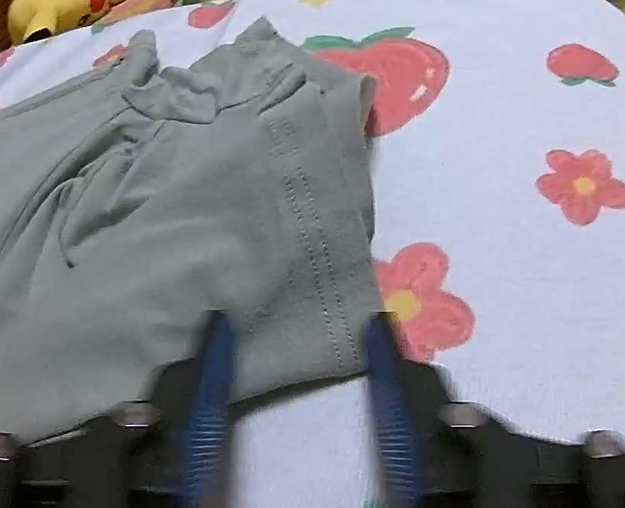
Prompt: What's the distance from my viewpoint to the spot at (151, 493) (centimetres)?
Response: Somewhere near 7.0 cm.

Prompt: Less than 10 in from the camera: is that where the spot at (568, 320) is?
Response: Yes

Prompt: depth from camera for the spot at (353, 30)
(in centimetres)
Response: Around 24.4 cm.

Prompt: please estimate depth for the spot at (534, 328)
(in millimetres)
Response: That's 135 mm.

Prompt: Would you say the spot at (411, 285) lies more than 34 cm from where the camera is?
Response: No

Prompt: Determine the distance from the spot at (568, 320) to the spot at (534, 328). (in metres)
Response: It's about 0.012 m.

